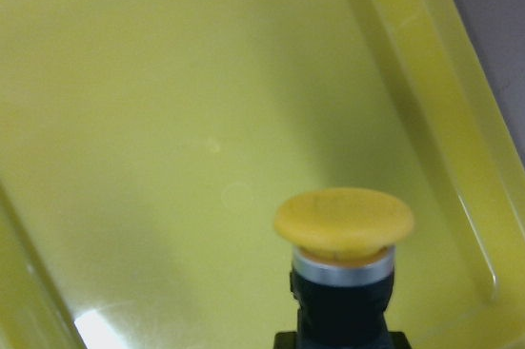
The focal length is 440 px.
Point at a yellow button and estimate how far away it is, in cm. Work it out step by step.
Pixel: (344, 223)
Edges: (277, 230), (412, 219)
Size in pixels = √((412 − 277)² + (230 − 219)²) = 135 px
True size ≈ 4.1 cm
Depth = focal length × true size / size in pixels = 440 × 4.1 / 135 = 13.4 cm
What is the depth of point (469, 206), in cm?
24.5
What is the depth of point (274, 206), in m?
0.238
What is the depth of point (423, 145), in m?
0.243
